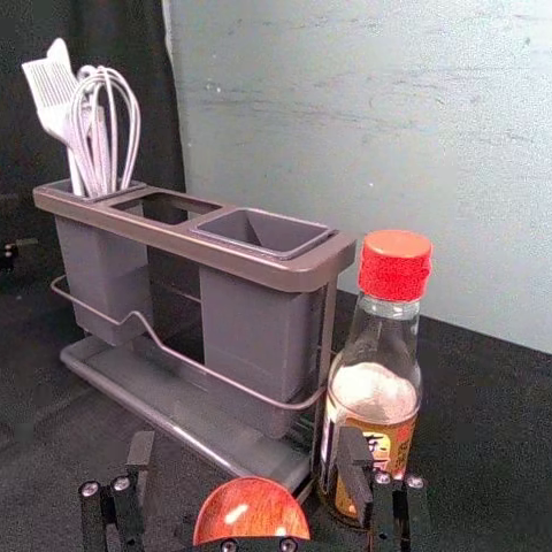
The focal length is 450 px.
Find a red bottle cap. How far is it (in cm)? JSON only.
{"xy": [395, 258], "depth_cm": 19.0}
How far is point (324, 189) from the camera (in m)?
0.807
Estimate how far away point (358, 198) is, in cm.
77.4
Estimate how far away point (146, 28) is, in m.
0.836
